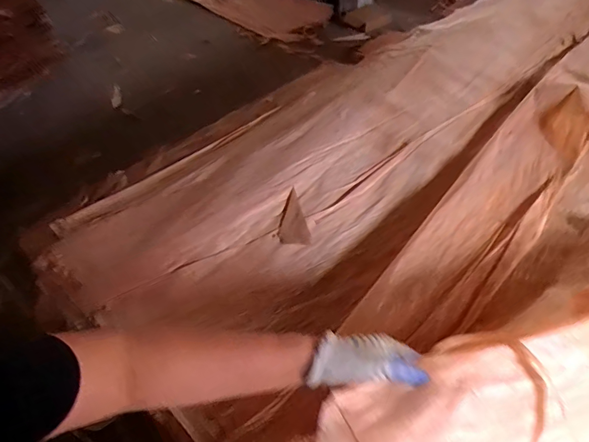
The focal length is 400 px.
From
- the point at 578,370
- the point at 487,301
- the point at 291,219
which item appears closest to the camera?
the point at 578,370

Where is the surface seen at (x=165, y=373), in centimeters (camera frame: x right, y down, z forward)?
(-12.6, 14.9, 39.0)

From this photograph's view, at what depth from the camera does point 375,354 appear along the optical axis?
1.395 ft

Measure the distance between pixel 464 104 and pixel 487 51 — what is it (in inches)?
14.66

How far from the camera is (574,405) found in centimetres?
49.3

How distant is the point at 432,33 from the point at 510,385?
137.0 centimetres

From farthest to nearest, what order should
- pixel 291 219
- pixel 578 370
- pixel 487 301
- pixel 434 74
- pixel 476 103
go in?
1. pixel 434 74
2. pixel 476 103
3. pixel 291 219
4. pixel 487 301
5. pixel 578 370

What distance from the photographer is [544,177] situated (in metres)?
0.919

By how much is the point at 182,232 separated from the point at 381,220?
0.434 m

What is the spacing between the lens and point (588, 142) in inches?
38.96

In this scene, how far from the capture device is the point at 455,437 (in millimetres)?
445

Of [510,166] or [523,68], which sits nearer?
[510,166]

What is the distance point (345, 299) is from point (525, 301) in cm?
31.6

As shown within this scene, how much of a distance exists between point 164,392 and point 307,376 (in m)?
0.145

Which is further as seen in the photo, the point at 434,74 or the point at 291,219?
the point at 434,74

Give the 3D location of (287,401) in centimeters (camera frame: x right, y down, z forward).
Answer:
(-1.0, 25.6, 56.6)

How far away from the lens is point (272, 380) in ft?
1.378

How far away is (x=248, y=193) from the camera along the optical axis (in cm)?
93.5

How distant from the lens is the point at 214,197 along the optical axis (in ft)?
3.100

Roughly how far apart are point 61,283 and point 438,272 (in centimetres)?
71.7

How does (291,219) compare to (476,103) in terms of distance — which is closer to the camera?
(291,219)

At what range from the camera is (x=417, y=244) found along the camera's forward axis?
776 millimetres

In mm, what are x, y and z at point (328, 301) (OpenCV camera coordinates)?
(65, 152, 754)
